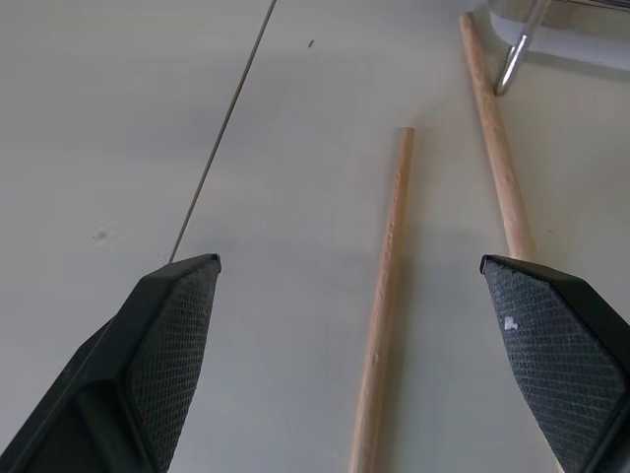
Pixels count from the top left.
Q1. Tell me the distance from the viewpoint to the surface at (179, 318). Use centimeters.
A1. About 7.4 centimeters.

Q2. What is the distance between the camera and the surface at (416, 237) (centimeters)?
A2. About 12.3 centimeters.

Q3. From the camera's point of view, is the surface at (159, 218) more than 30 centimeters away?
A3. No.

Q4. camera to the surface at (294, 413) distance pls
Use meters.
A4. About 0.121 meters.

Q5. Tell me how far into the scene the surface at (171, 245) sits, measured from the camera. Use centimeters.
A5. About 14.4 centimeters.

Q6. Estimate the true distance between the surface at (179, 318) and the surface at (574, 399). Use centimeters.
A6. About 7.2 centimeters.

